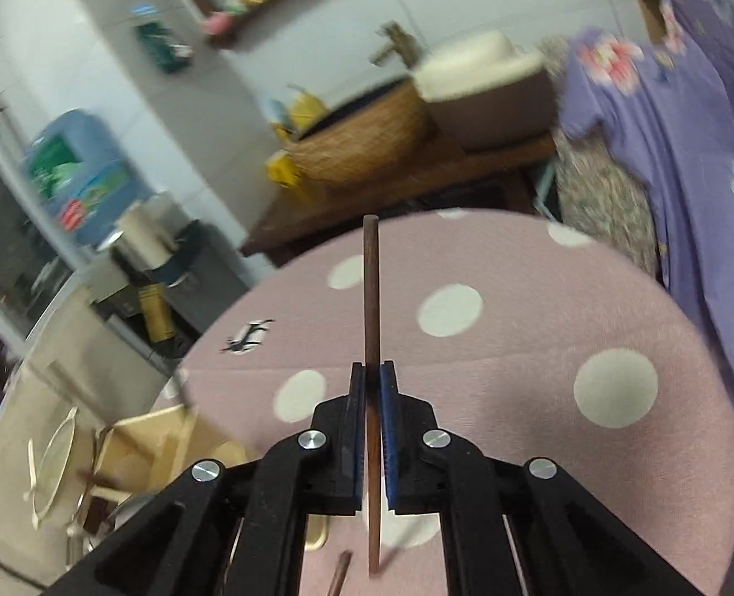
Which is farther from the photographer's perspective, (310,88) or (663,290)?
(310,88)

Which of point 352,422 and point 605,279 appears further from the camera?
point 605,279

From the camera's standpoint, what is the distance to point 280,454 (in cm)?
7.2

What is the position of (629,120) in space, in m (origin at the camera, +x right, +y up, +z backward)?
(0.416, 0.276, -0.368)

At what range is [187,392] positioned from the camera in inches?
20.03

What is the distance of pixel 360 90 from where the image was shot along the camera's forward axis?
915 millimetres

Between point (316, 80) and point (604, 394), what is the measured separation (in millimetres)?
1089

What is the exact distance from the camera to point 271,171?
3.282 ft

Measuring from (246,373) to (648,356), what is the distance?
478mm

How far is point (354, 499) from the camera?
0.064 m

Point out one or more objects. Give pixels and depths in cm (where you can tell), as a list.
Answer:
- brown chopstick [371,293]
- holder [163,442]: 22.5 cm

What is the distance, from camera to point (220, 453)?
0.605 feet

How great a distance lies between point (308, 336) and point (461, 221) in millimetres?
257

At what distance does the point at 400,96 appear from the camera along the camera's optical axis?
0.594 m

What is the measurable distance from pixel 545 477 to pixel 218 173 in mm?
990

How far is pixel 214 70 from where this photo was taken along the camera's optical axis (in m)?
0.846

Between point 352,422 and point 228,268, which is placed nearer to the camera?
point 352,422

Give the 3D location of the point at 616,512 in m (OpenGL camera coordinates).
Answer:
(0.163, -0.144, -0.146)
